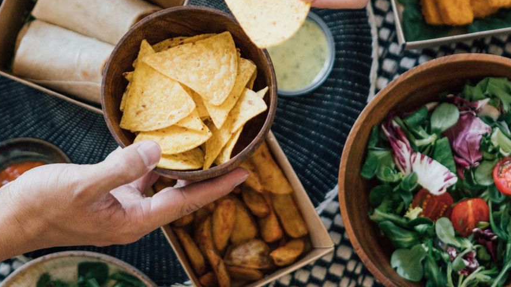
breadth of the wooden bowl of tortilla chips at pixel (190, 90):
13.8 cm
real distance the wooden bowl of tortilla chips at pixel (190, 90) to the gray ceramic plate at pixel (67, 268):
21.4 cm
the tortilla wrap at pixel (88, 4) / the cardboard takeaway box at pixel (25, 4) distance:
6.5 cm
